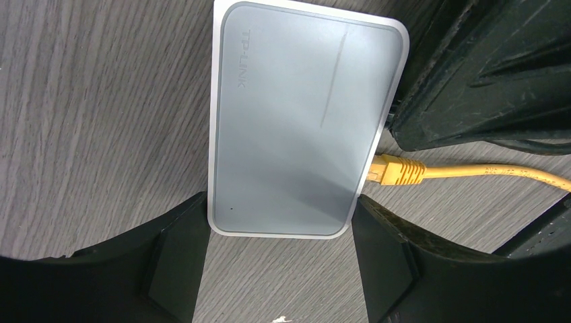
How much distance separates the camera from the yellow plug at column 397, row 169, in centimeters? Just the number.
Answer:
14.0
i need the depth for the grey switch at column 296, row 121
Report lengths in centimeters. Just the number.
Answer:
11.4
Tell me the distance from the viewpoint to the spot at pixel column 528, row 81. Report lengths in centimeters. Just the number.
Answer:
8.2
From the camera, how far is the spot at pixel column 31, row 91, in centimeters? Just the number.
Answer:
11.8
